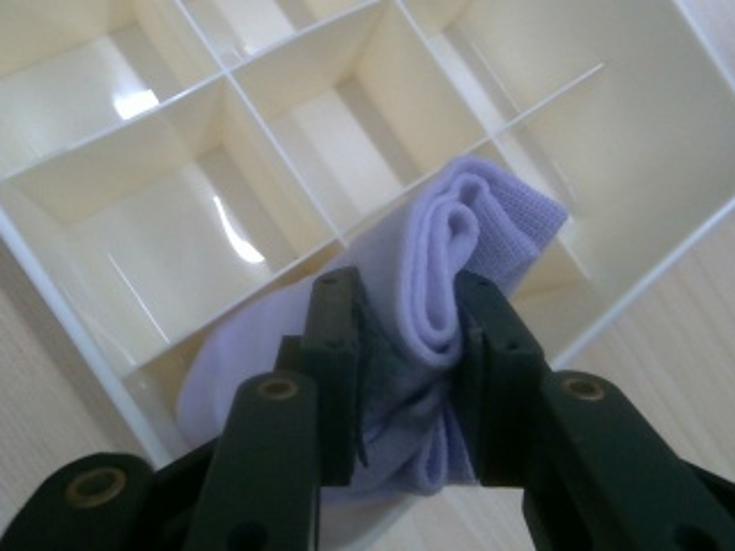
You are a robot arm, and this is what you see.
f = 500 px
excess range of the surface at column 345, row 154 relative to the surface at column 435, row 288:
11.1 centimeters
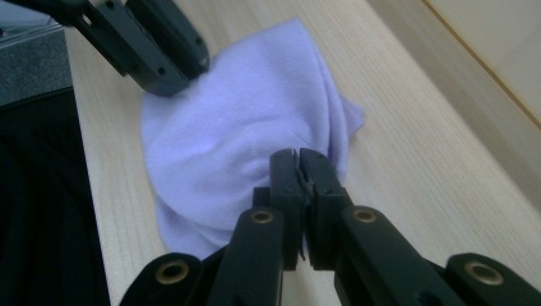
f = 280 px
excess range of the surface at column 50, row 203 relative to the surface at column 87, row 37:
12.3 centimeters
